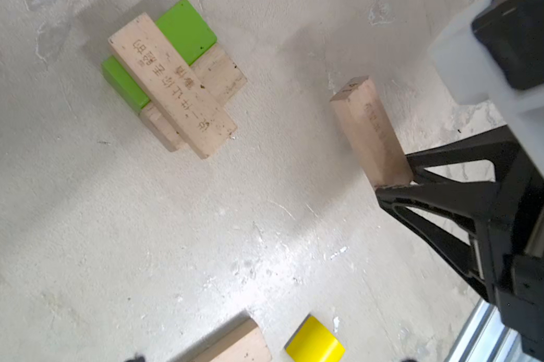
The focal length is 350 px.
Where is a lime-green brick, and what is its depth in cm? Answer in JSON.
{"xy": [182, 24], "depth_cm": 20.4}
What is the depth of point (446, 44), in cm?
13.2
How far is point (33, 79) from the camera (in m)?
0.199
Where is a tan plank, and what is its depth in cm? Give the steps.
Position in the image: (356, 102)
Edge pixels: (350, 144), (392, 126)
Size in pixels = sqrt((392 - 350)**2 + (144 - 126)**2) = 46 px
Actual size ~ 2.8 cm
Distance = focal length * actual size / size in pixels = 350 * 2.8 / 46 = 21.3 cm
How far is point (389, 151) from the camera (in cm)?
21.9
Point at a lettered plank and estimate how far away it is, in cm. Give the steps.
Position in the image: (144, 50)
Edge pixels: (152, 102), (192, 70)
Size in pixels = sqrt((192 - 152)**2 + (102 - 70)**2) = 51 px
Actual size ~ 2.6 cm
Distance = focal length * actual size / size in pixels = 350 * 2.6 / 51 = 17.8 cm
